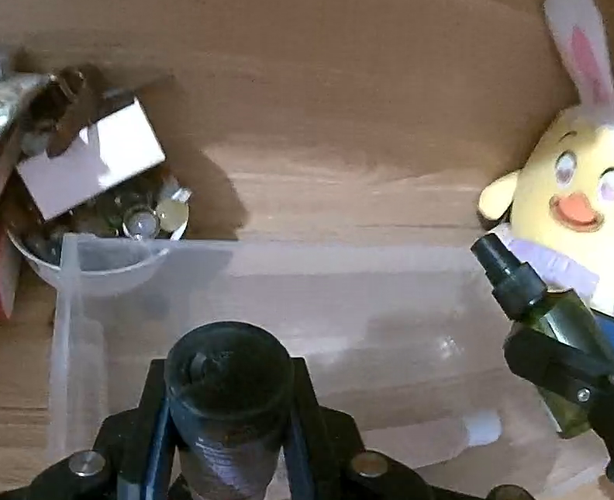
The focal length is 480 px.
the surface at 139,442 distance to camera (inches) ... 3.2
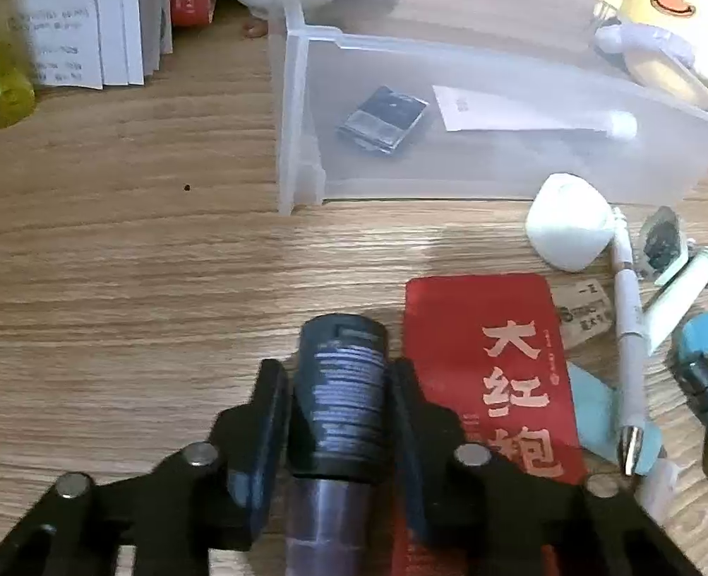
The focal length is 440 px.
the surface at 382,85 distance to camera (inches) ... 4.9
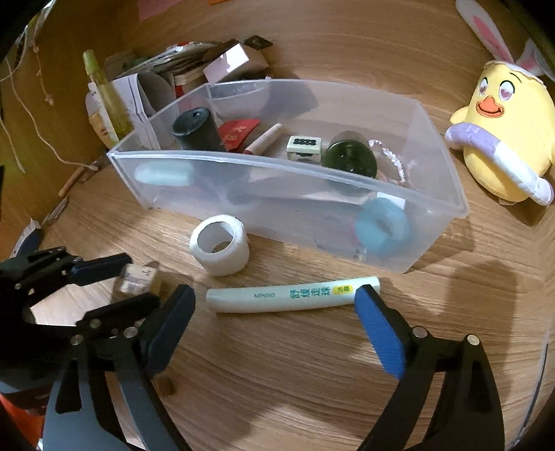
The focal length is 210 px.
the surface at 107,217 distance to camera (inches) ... 8.1
